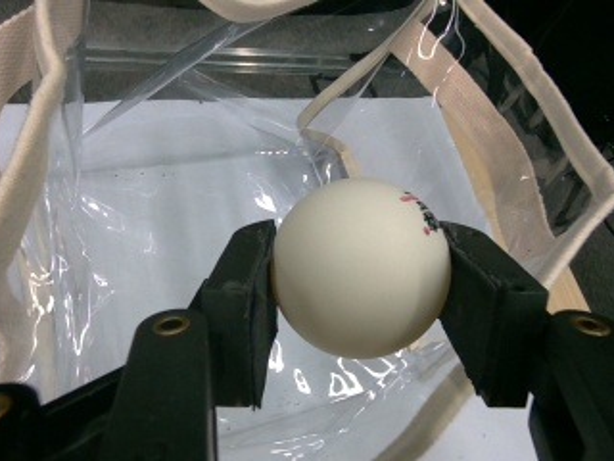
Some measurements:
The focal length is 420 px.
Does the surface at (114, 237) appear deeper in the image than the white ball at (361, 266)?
Yes

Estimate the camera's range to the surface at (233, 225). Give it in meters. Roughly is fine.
0.33 m

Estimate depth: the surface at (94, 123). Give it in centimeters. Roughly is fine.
33 cm

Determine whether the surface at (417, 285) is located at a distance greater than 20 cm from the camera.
No

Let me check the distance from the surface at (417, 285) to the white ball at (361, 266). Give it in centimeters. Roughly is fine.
1 cm

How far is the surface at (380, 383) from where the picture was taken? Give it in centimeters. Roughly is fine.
31 cm

